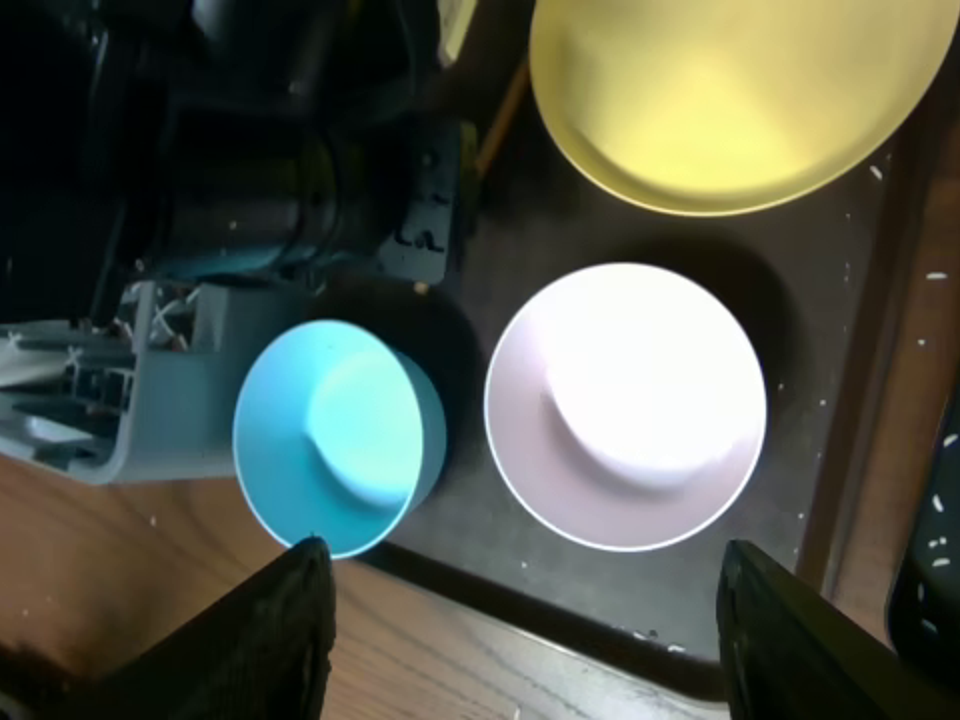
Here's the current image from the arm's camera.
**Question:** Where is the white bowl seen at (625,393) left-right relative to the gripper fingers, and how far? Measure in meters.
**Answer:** Right by 0.049 m

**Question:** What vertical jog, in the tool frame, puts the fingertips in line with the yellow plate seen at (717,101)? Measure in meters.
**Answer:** Up by 0.055 m

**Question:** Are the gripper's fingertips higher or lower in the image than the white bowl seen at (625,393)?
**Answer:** Lower

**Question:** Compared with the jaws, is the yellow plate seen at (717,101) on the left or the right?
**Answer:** Right

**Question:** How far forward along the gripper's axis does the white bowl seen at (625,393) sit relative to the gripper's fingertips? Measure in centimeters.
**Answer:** ~20.2 cm

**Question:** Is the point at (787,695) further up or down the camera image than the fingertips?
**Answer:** Down

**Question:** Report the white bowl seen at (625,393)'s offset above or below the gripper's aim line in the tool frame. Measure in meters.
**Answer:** Down by 0.072 m

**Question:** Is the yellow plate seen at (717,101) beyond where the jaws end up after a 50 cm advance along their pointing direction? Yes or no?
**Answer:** No

